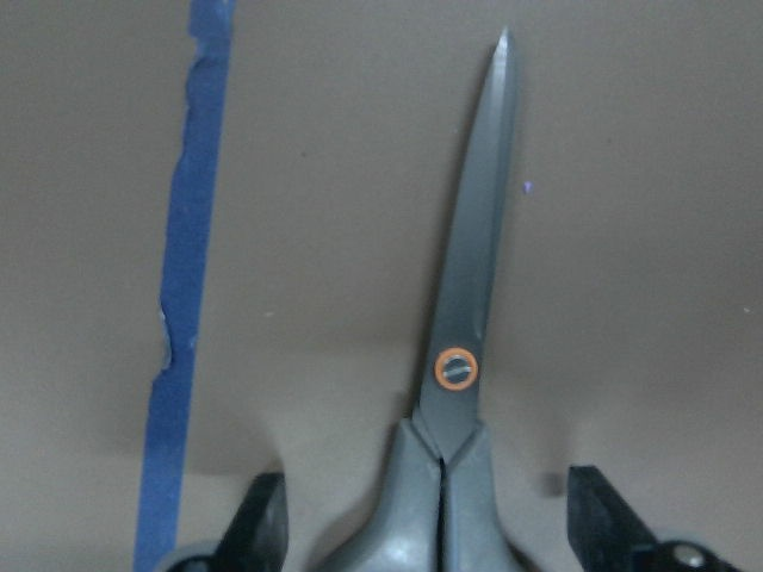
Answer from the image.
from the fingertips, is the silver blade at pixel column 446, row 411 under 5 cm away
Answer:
yes
